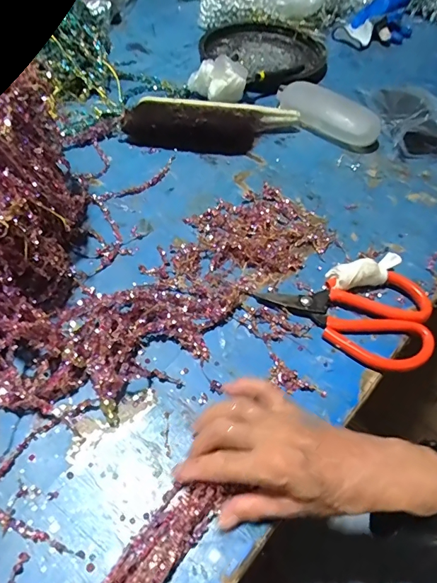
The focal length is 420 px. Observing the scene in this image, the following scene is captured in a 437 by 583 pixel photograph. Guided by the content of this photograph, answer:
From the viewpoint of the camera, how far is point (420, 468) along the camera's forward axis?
11.47 inches

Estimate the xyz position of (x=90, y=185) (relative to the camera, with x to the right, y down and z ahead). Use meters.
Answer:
(-0.164, -0.135, 0.531)

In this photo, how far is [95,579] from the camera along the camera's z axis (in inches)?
11.43

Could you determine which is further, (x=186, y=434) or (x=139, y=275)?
(x=139, y=275)

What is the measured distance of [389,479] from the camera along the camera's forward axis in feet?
0.930

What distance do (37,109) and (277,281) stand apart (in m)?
0.433

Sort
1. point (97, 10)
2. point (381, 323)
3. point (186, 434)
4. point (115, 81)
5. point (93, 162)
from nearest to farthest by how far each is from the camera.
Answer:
1. point (186, 434)
2. point (381, 323)
3. point (93, 162)
4. point (115, 81)
5. point (97, 10)

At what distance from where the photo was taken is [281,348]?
0.405m

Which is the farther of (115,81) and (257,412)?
(115,81)

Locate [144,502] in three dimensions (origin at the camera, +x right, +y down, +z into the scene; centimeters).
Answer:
(-5.7, 16.2, 32.1)

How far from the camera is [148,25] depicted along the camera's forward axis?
2.733ft

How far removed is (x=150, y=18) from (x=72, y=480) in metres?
0.883

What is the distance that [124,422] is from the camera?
356mm

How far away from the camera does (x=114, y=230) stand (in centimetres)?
48.4

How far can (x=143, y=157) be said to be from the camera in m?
0.577

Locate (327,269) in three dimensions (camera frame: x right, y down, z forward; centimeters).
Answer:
(12.2, -2.5, 46.5)

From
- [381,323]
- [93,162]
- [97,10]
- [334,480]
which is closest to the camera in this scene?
[334,480]

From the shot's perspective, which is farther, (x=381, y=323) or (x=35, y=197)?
(x=381, y=323)

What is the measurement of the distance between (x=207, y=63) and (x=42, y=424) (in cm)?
55.7

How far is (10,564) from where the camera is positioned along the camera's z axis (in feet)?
0.962

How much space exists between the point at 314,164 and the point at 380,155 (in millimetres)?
102

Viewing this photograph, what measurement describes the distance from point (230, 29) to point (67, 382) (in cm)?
77.1

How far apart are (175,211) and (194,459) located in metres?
0.304
